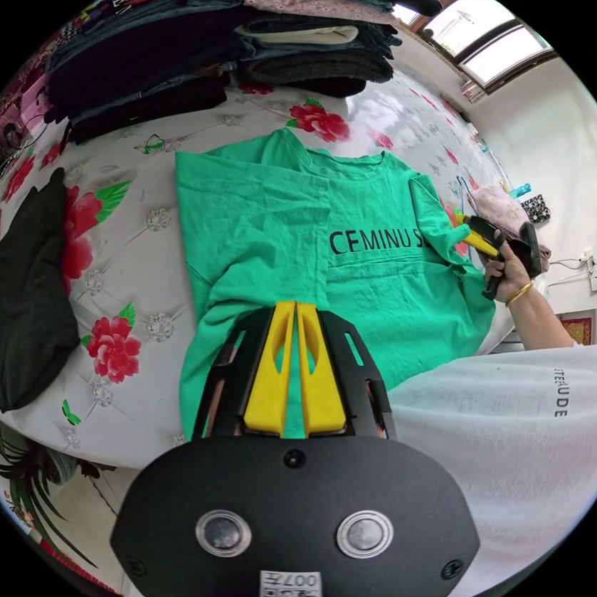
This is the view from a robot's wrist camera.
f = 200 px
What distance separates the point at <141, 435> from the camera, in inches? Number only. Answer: 7.0
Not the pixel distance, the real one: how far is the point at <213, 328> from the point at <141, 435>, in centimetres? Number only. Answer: 19.1
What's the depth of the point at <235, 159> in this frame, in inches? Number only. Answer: 10.8
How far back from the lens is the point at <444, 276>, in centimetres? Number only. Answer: 37.9
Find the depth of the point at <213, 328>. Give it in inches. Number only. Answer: 7.9
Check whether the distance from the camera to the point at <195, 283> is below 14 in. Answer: yep
